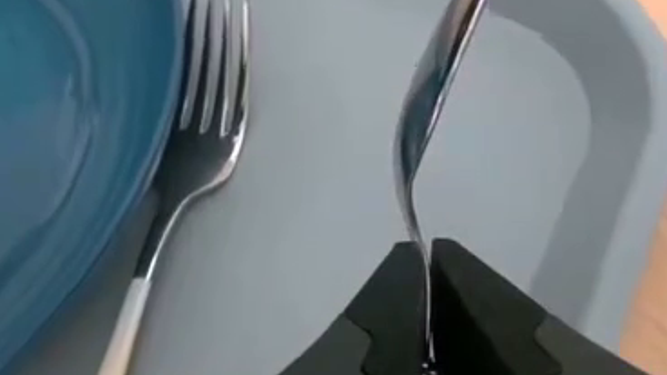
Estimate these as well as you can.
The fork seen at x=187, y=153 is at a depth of 19.3 cm.
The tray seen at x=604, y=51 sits 20.8 cm from the camera.
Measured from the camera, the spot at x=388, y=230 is 18.0 cm away.
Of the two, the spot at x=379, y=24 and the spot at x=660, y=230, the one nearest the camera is the spot at x=660, y=230.
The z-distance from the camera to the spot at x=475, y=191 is 18.3 cm.
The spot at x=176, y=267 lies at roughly 17.8 cm from the camera.
